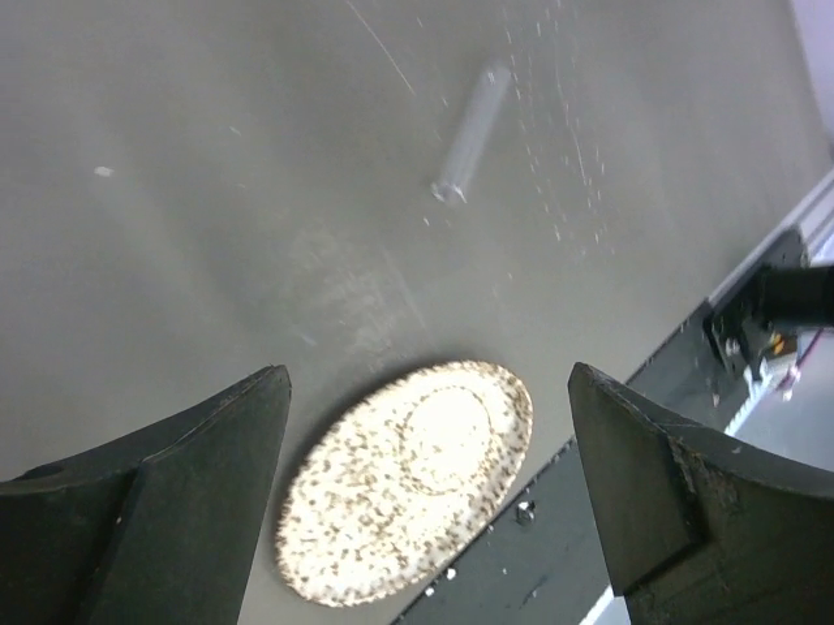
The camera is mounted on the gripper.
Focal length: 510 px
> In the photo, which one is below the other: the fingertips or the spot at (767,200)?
The fingertips.
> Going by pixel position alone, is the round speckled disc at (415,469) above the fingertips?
No.
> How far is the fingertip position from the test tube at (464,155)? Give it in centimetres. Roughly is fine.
Around 22 cm.
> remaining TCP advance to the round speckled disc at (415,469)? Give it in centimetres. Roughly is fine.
Around 4 cm.
